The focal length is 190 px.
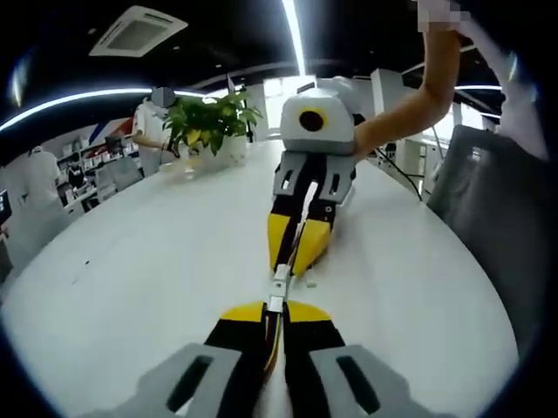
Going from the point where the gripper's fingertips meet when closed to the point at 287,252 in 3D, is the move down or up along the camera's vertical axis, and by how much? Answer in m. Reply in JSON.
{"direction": "up", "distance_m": 0.020}

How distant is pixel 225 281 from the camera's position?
165 mm

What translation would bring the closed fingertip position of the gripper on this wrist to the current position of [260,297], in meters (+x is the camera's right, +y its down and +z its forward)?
(-0.012, 0.018, 0.021)

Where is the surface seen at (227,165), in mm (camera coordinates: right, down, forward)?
(-188, -189, 648)

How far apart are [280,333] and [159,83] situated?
234.76 inches

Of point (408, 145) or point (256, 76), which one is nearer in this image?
point (408, 145)

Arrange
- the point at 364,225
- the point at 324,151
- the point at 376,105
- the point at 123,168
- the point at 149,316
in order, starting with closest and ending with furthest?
the point at 149,316
the point at 324,151
the point at 364,225
the point at 123,168
the point at 376,105

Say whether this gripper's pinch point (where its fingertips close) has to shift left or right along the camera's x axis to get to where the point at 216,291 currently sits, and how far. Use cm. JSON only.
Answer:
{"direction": "left", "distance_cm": 5.4}

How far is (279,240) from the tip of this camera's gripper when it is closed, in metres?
0.044

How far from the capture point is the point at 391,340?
0.293ft

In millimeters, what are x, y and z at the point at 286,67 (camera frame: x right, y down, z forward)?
(262, -4544, 4234)

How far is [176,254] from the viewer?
0.209 metres

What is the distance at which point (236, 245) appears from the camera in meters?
0.219

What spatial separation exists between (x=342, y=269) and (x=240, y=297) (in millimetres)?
97

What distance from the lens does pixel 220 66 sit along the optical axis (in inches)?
139.35

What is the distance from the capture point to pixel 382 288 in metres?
0.133

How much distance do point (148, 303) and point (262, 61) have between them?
5.584 m

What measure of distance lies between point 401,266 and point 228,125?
0.653m

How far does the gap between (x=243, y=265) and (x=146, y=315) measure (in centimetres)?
11.8

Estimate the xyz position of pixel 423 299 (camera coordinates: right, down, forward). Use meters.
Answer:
(0.125, 0.071, 0.109)

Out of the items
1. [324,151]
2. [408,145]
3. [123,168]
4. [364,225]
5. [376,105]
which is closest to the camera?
[324,151]

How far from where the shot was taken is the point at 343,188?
16.3 cm

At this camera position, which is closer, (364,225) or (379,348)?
(379,348)

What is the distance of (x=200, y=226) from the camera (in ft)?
0.885

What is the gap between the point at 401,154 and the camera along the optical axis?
2795mm

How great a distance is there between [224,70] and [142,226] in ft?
18.670

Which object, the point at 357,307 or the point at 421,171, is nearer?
the point at 357,307
